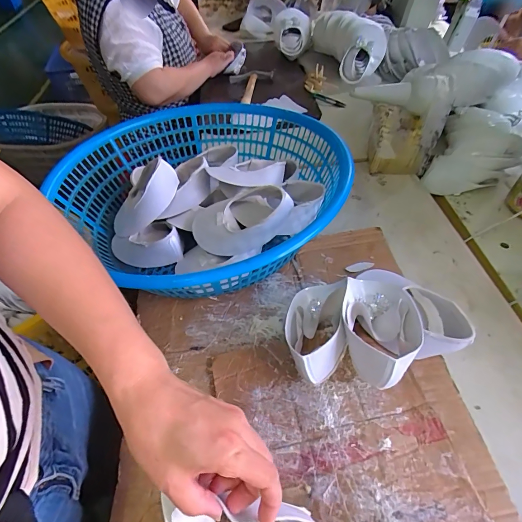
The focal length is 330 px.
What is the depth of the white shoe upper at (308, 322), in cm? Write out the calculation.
Opposite edges: (317, 285), (316, 384)
Physical span ≈ 14.1 cm
Span in the image = √((317 - 316)² + (384 - 285)²) = 99 px
Distance = focal length · physical span / span in the image = 330 · 14.1 / 99 = 47.0 cm
